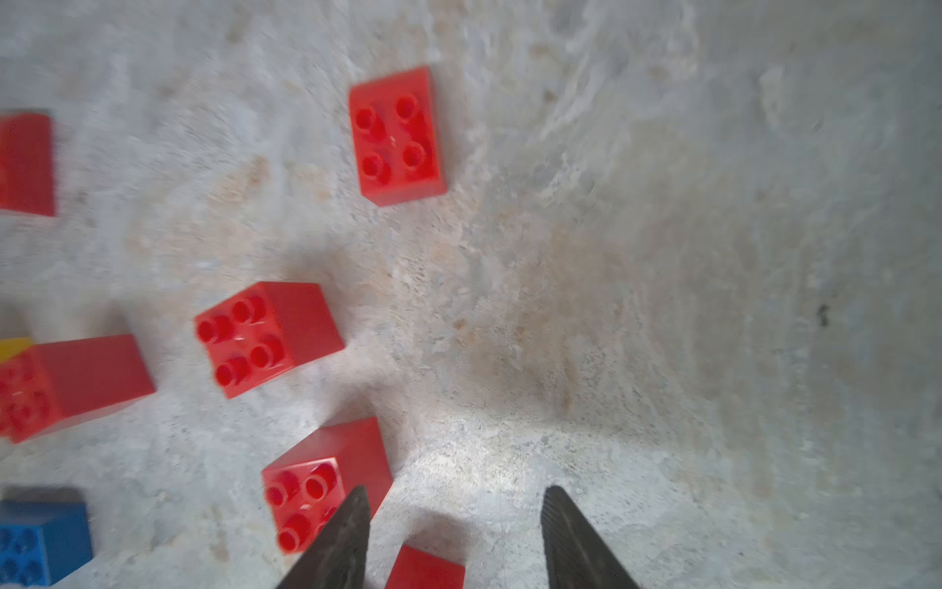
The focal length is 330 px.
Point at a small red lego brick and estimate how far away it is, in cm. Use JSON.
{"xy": [270, 330], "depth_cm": 12.0}
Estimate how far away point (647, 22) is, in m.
0.127
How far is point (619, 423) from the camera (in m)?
0.139
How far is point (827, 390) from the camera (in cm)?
12.6
